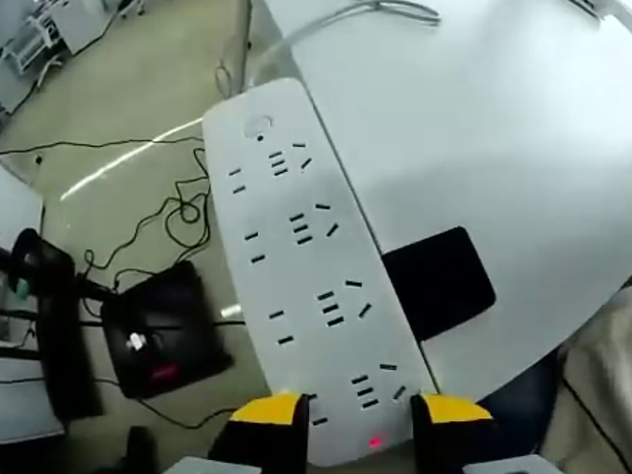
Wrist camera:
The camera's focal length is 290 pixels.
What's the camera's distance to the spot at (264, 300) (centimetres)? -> 13.6
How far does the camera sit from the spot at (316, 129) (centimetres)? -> 16.5
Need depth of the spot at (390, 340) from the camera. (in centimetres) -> 12.3
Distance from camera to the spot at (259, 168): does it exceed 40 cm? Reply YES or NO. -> NO
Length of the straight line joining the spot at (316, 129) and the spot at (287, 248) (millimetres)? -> 74
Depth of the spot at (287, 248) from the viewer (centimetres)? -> 14.3
